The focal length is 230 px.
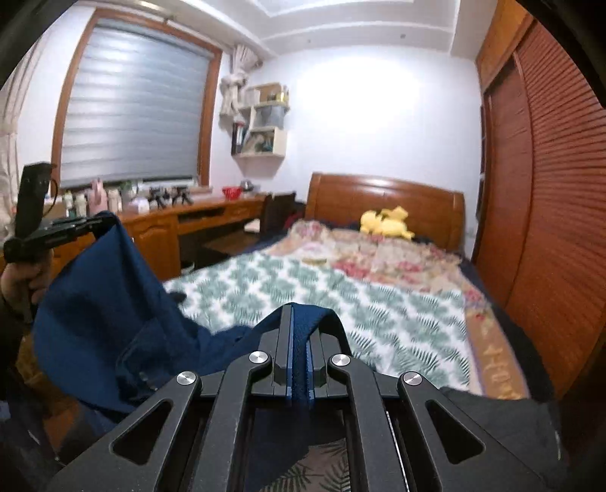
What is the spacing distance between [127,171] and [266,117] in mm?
1434

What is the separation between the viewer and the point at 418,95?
63.27 inches

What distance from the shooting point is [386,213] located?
1.849 meters

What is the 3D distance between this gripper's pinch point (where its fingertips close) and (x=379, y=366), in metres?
0.549

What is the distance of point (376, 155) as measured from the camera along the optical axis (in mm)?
1957

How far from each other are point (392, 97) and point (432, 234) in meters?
1.336

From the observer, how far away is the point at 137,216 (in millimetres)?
1150

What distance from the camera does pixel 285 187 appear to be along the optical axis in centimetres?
243.0

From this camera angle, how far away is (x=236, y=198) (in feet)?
7.063

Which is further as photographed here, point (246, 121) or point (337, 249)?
point (246, 121)

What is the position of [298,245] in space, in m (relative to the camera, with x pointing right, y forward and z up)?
(0.009, 1.624, 0.041)

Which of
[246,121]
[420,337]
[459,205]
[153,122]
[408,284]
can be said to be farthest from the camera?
[246,121]

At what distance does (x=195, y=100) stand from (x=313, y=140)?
125.5 cm

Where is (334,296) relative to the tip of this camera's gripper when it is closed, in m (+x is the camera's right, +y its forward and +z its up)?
(0.154, 0.813, -0.150)

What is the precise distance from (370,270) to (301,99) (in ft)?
6.328

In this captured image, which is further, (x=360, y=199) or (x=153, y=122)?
(x=360, y=199)

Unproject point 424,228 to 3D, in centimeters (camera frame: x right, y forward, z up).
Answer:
(109.3, 178.9, 20.1)

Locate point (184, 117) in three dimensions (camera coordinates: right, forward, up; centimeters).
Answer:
(-102.4, 169.5, 121.9)

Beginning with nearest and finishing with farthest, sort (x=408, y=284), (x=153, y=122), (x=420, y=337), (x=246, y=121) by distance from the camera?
(x=420, y=337)
(x=408, y=284)
(x=153, y=122)
(x=246, y=121)

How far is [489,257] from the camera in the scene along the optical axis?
1162 millimetres

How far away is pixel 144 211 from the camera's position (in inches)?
49.36

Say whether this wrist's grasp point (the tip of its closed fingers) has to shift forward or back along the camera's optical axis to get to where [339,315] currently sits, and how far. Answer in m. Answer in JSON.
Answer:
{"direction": "forward", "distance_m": 0.675}

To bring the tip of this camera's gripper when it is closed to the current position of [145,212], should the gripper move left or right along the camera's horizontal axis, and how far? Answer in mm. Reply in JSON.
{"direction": "left", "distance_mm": 974}

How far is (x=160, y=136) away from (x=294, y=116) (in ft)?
4.475

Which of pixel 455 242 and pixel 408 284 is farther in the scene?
pixel 455 242

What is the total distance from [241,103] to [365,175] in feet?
4.952

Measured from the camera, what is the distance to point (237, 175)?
249.6cm
